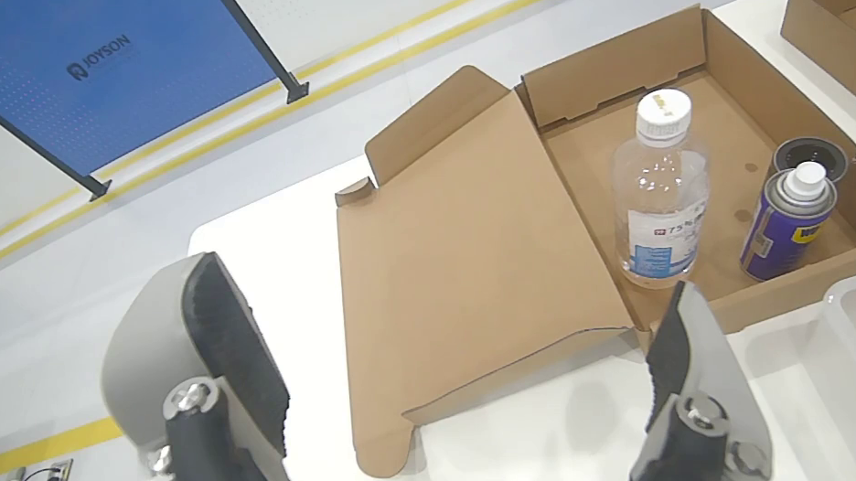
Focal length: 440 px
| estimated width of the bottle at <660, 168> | 0.06 m |
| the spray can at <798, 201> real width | 0.04 m |
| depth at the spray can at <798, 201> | 0.28 m |
